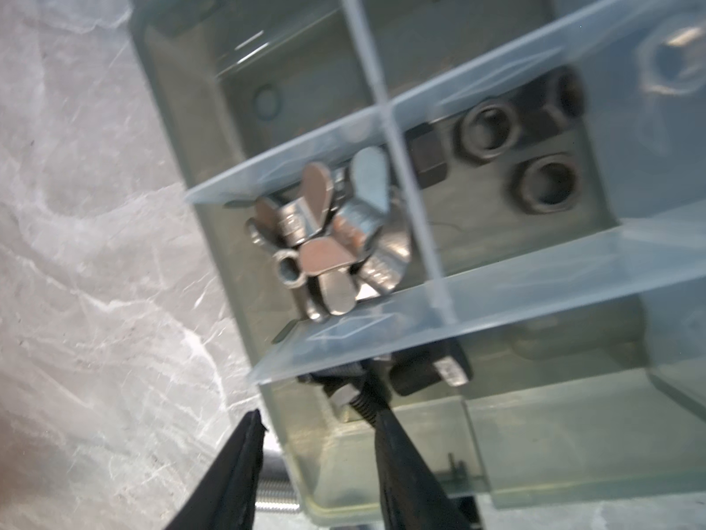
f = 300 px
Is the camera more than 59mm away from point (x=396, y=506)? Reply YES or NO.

YES

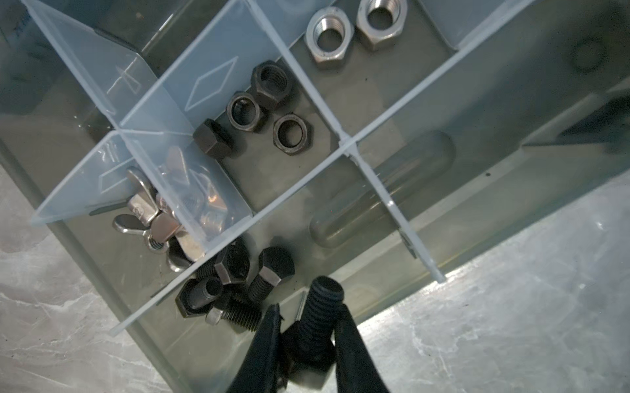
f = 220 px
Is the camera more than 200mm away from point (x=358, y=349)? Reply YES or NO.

NO

